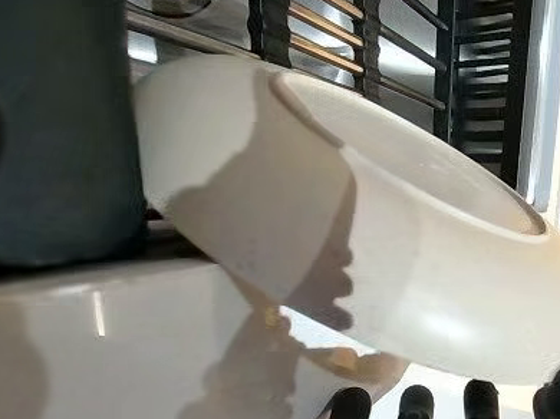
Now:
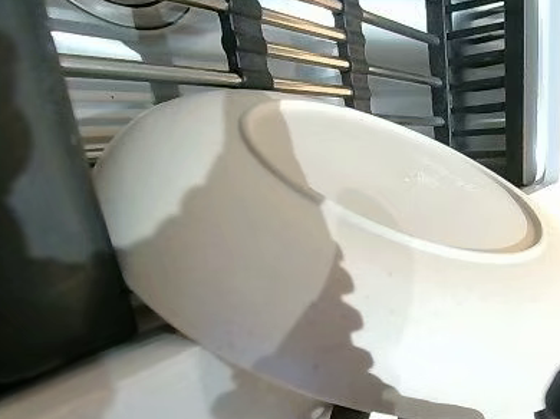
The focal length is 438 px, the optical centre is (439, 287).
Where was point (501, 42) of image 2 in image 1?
[505, 76]
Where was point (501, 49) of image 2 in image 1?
[504, 82]
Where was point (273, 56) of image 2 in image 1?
[294, 47]
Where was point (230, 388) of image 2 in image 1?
[239, 328]
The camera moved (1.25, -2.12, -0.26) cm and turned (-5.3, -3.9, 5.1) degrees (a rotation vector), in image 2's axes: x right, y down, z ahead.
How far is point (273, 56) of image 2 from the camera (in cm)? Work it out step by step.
In image 1: (294, 47)
Lens distortion: small
Without the rotation = (294, 47) rotated by (5.3, 3.9, -5.1) degrees = (296, 11)
Shift in y = 11 - 56 = -45 px
Pixels from centre = 11 - 287 = -276 px
Depth = (focal length · move down - pixels from centre · move ahead) / shift = (438 · (-2.12) - (-276) · (-0.26)) / (-45) = (-928.56 - 71.76) / (-45) = -1000.32 / (-45) = 22.2 cm
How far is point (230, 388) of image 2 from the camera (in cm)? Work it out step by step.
In image 1: (239, 328)
Lens distortion: small
Without the rotation = (239, 328) rotated by (5.3, 3.9, -5.1) degrees = (278, 303)
Shift in y = 303 - 388 = -85 px
Pixels from centre = 303 - 287 = 16 px
Depth = (focal length · move down - pixels from centre · move ahead) / shift = (438 · (-2.12) - 16 · (-0.26)) / (-85) = (-928.56 - (-4.16)) / (-85) = -924.4 / (-85) = 10.9 cm
